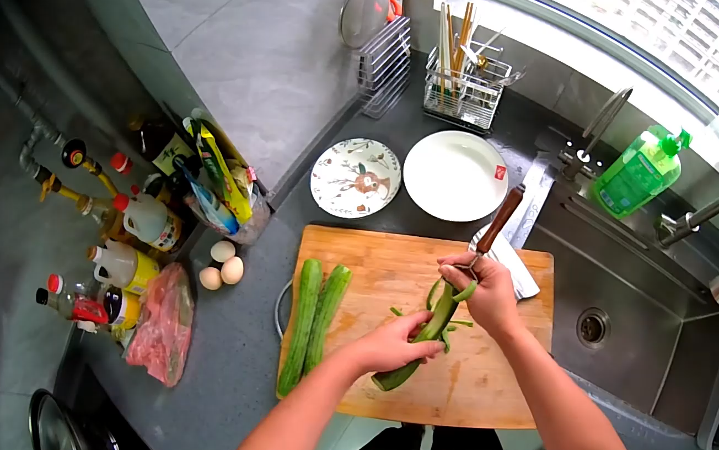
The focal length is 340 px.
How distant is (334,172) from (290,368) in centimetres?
38.7

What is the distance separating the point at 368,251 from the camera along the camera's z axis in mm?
612

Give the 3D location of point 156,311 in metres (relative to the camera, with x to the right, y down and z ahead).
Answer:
(-0.436, 0.165, 0.606)

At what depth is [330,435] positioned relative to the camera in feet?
3.855

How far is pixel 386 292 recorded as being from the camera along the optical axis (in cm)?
58.6

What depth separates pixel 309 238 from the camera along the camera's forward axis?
641mm

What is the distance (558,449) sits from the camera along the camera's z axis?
0.258 meters

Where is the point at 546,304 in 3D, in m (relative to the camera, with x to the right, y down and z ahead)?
(0.330, 0.140, 0.528)

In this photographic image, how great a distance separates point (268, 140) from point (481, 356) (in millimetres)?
527

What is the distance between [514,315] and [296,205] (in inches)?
18.73

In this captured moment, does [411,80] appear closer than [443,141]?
No

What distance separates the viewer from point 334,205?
665 mm

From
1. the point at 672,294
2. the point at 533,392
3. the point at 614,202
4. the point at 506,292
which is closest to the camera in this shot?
the point at 533,392

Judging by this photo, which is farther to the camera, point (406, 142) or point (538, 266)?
point (406, 142)

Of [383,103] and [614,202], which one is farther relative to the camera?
[383,103]

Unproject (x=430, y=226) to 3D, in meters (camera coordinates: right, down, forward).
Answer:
(0.141, 0.003, 0.664)

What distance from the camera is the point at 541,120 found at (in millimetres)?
696

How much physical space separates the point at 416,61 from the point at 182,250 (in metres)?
0.682

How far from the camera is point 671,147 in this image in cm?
37.9

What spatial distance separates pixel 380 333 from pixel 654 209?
2.344 feet

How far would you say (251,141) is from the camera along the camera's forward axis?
539 mm

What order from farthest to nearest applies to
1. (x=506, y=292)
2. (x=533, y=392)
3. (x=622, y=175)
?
(x=622, y=175)
(x=506, y=292)
(x=533, y=392)

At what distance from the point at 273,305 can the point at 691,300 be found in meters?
1.162
